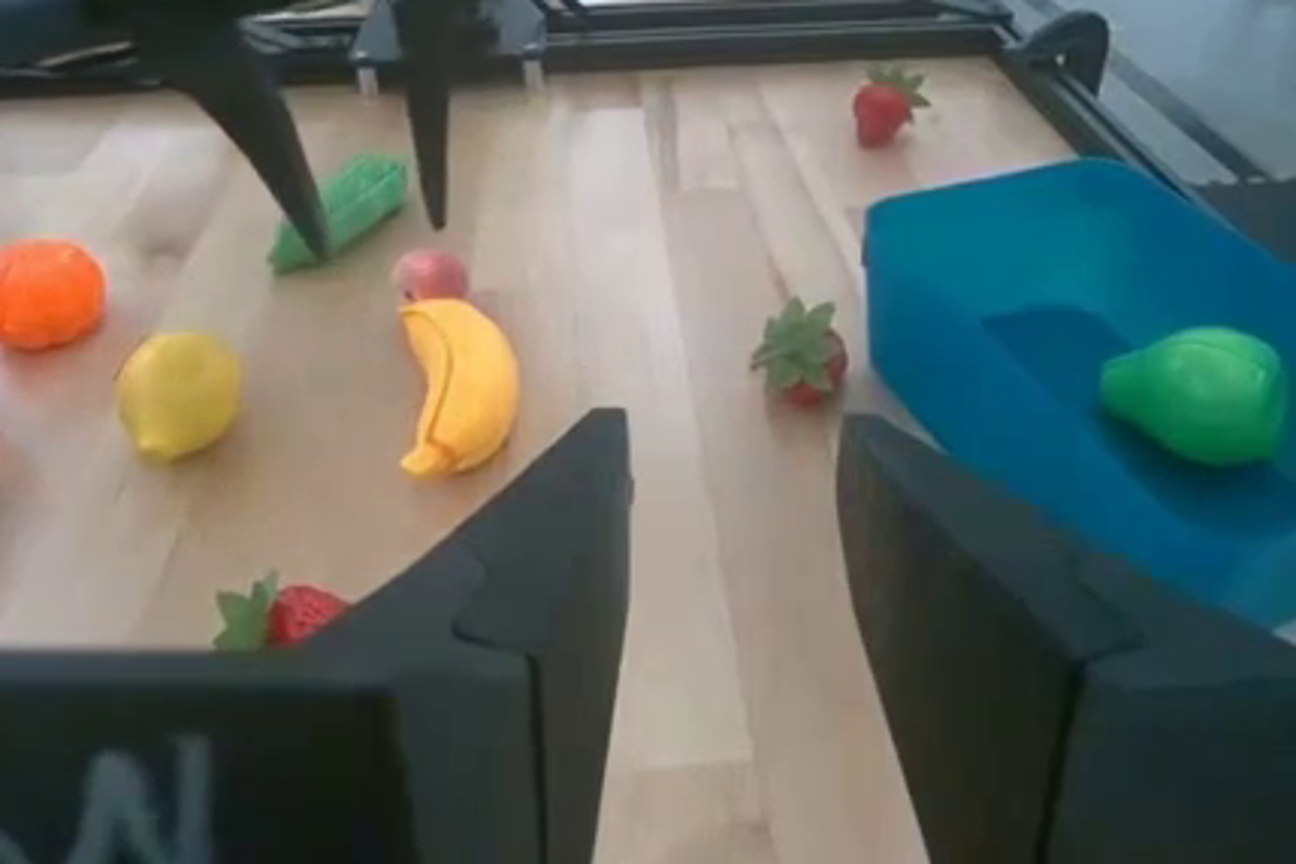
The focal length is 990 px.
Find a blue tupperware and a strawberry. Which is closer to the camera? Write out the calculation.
Blue tupperware: pixel (1043, 267), depth: about 43.0 cm
Strawberry: pixel (802, 357), depth: about 38.3 cm
Comparison: 38.3 < 43.0
Closer to the camera: strawberry
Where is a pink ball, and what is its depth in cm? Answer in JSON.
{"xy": [433, 276], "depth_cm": 43.0}
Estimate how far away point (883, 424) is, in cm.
10.2
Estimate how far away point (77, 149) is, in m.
0.585
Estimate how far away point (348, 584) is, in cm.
32.7
